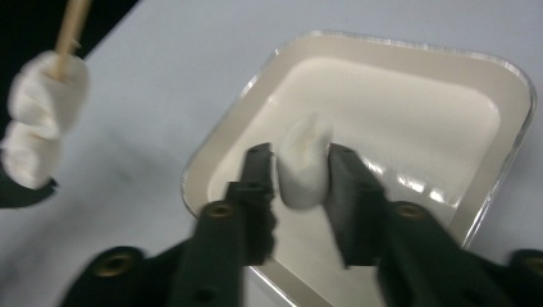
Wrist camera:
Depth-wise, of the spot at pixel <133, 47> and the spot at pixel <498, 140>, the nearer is the spot at pixel <498, 140>.
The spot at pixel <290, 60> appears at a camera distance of 20.7 cm.
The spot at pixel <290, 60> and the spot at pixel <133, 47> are 24.1 cm apart.
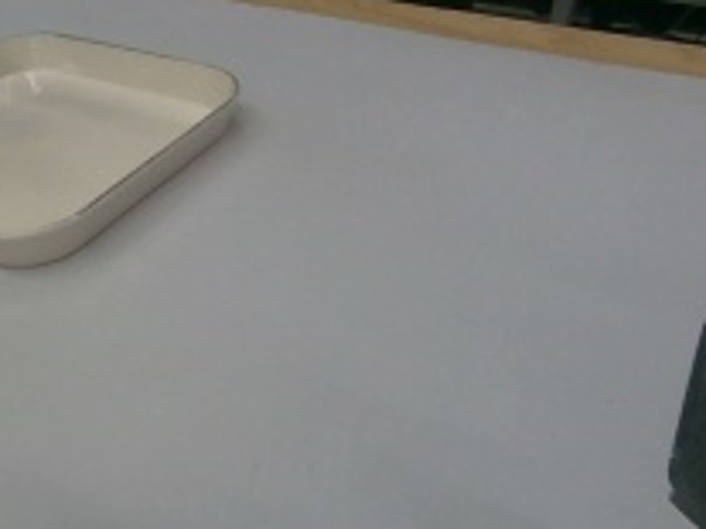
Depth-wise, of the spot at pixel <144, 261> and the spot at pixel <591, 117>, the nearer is the spot at pixel <144, 261>.
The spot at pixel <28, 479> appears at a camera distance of 17.8 cm.
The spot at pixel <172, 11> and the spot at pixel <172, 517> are 35.7 cm apart.
